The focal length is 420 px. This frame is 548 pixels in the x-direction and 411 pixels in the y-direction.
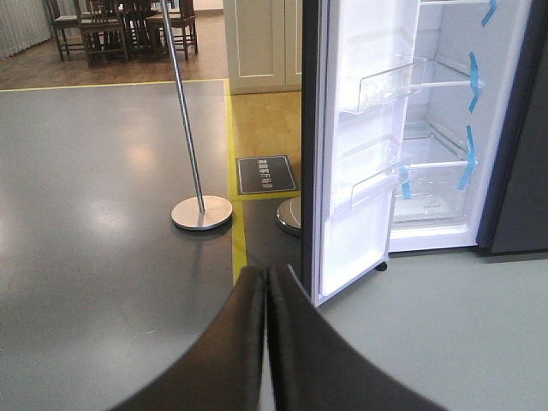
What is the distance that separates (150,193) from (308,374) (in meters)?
2.116

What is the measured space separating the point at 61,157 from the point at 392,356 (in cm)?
220.5

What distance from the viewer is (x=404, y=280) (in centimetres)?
148.7

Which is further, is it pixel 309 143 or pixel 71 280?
pixel 71 280

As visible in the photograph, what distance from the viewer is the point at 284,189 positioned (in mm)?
2072

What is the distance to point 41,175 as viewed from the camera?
2.379 meters

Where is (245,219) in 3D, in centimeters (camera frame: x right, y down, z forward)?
(-7.8, 13.8, 184.8)

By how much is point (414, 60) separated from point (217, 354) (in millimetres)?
1192

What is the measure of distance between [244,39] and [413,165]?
8.173 feet

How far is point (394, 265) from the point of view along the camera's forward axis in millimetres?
1565

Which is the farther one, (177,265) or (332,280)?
(177,265)

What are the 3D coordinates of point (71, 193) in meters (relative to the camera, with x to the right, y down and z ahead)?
(-0.968, 0.028, 2.153)

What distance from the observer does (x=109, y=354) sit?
1.239m

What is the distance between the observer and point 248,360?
2.84 inches

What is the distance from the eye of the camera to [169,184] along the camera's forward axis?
218.2 centimetres

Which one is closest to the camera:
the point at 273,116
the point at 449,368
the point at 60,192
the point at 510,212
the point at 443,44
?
the point at 449,368

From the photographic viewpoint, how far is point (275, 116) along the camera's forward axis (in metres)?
3.084

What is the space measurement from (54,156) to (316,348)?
2.846 metres

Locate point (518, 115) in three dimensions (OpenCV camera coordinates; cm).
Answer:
(77.6, -22.3, 129.2)

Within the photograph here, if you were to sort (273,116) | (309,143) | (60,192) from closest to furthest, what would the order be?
(309,143), (60,192), (273,116)

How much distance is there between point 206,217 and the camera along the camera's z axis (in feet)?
5.987

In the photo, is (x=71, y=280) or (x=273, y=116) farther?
(x=273, y=116)

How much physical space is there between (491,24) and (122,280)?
149.4 cm
